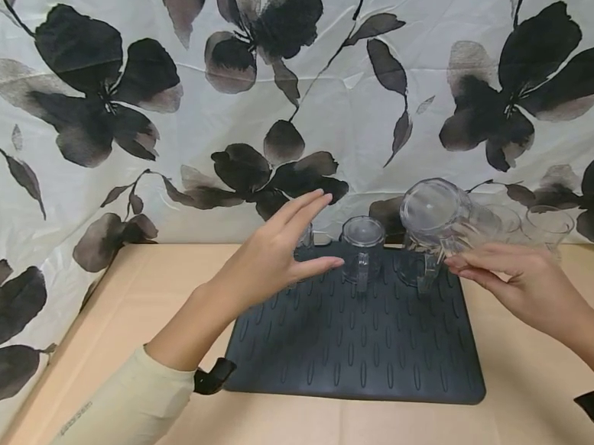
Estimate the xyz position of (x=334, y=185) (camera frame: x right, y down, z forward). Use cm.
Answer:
(7.0, -7.4, 63.9)

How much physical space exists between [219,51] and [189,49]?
61mm

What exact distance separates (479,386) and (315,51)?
22.73 inches

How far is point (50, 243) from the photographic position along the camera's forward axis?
1.928 feet

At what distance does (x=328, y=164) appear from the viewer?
60.3 centimetres

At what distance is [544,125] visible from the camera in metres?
0.498

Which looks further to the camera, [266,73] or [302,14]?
[266,73]

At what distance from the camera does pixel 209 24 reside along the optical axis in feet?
1.462

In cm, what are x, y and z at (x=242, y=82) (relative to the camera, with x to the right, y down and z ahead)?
(-6.9, -20.3, 46.6)

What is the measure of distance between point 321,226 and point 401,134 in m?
0.263

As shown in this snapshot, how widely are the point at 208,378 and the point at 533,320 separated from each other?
0.346m

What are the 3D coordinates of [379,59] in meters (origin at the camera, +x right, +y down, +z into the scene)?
(0.110, -0.242, 0.456)

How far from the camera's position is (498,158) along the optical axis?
55.5 cm

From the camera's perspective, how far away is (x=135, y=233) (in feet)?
2.622

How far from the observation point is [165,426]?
36.0 cm

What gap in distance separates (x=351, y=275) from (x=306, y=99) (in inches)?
14.50

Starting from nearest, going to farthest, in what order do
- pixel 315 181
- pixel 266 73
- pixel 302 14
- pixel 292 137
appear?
pixel 302 14 → pixel 266 73 → pixel 292 137 → pixel 315 181

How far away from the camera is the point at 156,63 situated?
0.521m

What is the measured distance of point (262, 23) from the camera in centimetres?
40.5

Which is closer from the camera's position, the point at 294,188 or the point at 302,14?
the point at 302,14

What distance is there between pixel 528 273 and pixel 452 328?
0.308 meters

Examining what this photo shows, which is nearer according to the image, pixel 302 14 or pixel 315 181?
pixel 302 14

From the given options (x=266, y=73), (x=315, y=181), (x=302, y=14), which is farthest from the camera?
(x=315, y=181)
